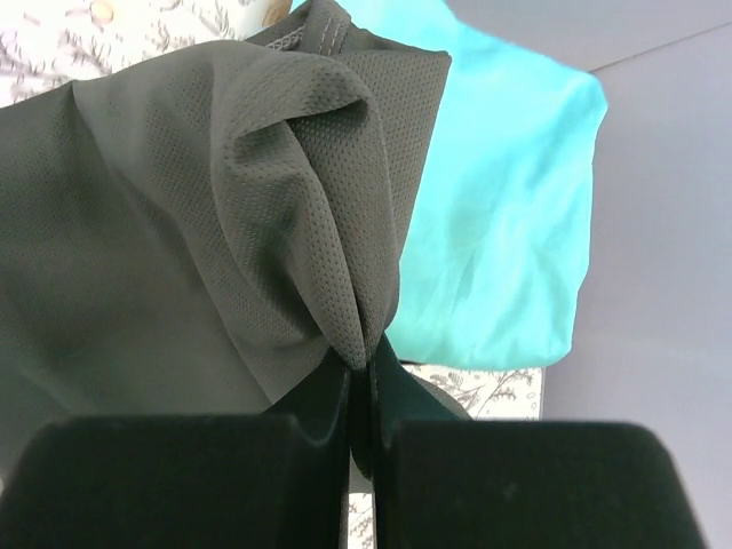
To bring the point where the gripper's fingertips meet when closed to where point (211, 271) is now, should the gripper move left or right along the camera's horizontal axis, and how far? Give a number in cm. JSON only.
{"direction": "left", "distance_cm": 4.8}

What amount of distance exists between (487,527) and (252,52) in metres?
0.124

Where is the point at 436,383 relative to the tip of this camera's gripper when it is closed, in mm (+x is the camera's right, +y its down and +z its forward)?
(53, 57, 181)

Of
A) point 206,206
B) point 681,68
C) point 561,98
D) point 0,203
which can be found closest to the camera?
point 206,206

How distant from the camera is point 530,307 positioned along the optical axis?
289 millimetres

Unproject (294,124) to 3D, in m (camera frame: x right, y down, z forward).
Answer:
(-0.017, -0.037, 0.106)

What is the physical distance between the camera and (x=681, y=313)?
350mm

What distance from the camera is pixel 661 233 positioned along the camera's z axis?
0.361 meters

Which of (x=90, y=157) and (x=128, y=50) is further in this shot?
(x=128, y=50)

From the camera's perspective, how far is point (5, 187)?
0.509ft

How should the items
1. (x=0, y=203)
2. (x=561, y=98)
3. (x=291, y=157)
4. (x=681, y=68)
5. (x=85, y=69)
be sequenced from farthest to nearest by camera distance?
(x=681, y=68) → (x=561, y=98) → (x=85, y=69) → (x=0, y=203) → (x=291, y=157)

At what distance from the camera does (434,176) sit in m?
0.256

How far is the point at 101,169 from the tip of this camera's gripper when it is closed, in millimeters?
107

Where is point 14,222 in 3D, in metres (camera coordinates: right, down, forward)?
(-0.125, -0.020, 0.158)

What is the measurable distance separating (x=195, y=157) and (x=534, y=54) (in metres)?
0.250

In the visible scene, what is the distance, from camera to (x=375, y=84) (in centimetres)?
11.6

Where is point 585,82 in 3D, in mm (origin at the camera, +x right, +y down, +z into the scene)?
(147, -132, 299)

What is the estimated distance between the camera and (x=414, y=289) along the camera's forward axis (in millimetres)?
250

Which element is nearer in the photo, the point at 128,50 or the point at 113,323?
the point at 113,323

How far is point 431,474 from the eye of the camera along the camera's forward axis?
0.031 meters

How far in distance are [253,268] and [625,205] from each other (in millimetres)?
368

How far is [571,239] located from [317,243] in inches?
9.73

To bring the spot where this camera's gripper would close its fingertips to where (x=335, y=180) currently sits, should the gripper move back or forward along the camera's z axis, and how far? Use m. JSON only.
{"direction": "back", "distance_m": 0.046}

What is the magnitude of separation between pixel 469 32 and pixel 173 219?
0.735 ft

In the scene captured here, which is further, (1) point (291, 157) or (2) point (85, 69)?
(2) point (85, 69)

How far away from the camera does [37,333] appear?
16.5 centimetres

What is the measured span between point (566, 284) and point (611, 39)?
0.208 metres
